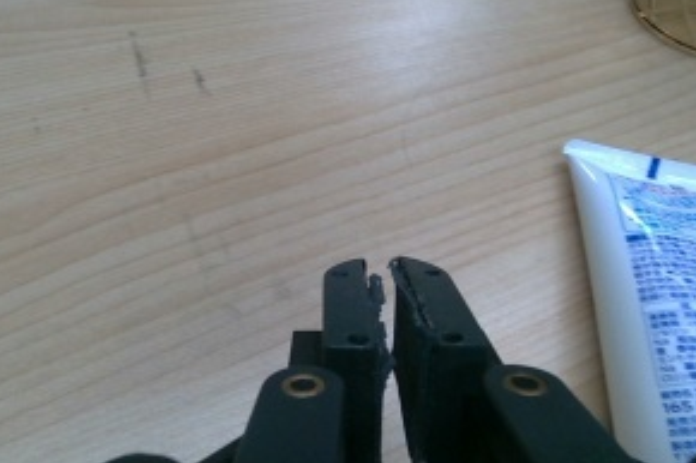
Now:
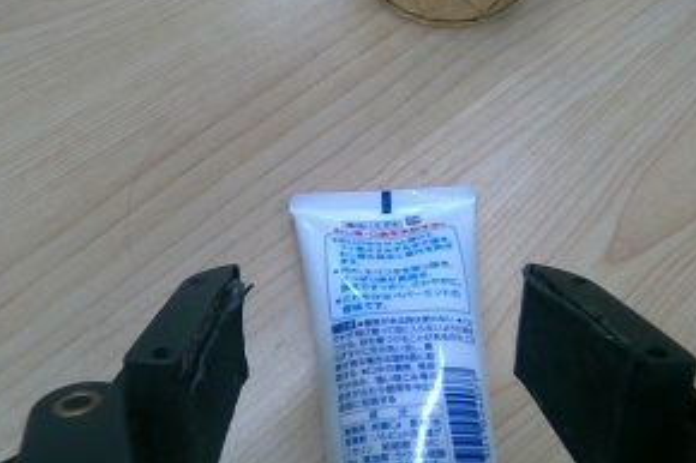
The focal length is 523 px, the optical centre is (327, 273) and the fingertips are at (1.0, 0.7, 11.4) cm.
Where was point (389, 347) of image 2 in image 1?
[692, 260]
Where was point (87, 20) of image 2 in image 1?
out of view
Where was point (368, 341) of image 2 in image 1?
[670, 251]
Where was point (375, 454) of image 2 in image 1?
[692, 336]
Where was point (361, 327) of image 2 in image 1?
[660, 239]
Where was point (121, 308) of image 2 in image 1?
[393, 191]
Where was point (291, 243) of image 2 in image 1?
[557, 181]
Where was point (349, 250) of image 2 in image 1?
[630, 189]
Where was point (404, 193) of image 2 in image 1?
[673, 164]
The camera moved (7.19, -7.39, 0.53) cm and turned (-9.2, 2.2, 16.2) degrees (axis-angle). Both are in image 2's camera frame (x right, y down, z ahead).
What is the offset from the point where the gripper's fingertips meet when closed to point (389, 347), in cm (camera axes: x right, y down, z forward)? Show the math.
Match in image 1: (692, 260)
Lens distortion: small
With the camera's turn undone = (692, 260) rotated by (9.2, -2.2, -16.2) degrees = (644, 77)
Disparity in y = 77 − 347 = -270 px
Pixels from centre = 77 − 273 = -196 px
Depth = (focal length × move down − pixels from centre × move ahead) / disparity = (523 × (-7.39) − (-196) × 0.53) / (-270) = (-3864.97 − (-103.88)) / (-270) = -3761.09 / (-270) = 13.9 cm
Right of the camera = (x − centre x) × depth / focal length = (389 − 327) × 13.9 / 523 = 1.6 cm
Down from the camera = (y − centre y) × depth / focal length = (347 − 273) × 13.9 / 523 = 2.0 cm
From the fingertips = (right, down, depth) − fingertips = (1.6, 2.0, 13.9) − (1.0, 0.7, 11.4) = (0.6, 1.3, 2.5) cm
Is that point where the fingertips would close? no
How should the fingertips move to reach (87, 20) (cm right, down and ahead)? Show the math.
Match in image 1: out of view, so can't triangulate
Depth by eye ≈ 21.7 cm
Right of the camera = (x − centre x) × depth / focal length = (87 − 327) × 21.7 / 523 = -10.0 cm
Down from the camera = (y − centre y) × depth / focal length = (20 − 273) × 21.7 / 523 = -10.5 cm
From the fingertips = (right, down, depth) − fingertips = (-10.0, -10.5, 21.7) − (1.0, 0.7, 11.4) = (-11.0, -11.2, 10.3) cm
Is that point where the fingertips would close? no
